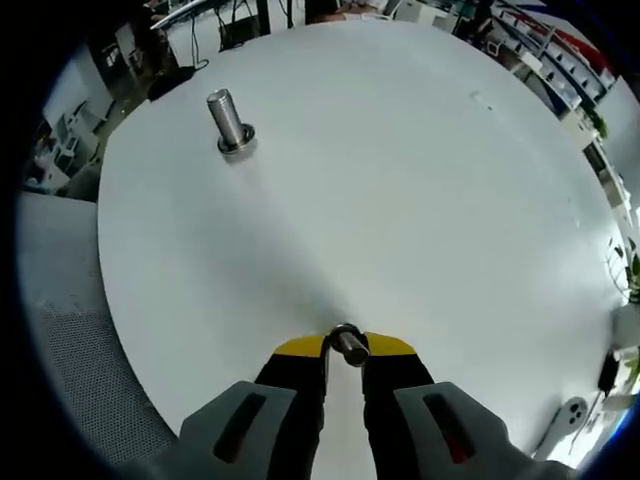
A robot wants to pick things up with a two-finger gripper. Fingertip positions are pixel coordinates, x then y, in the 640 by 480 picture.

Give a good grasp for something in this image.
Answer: [[211, 140], [246, 108]]

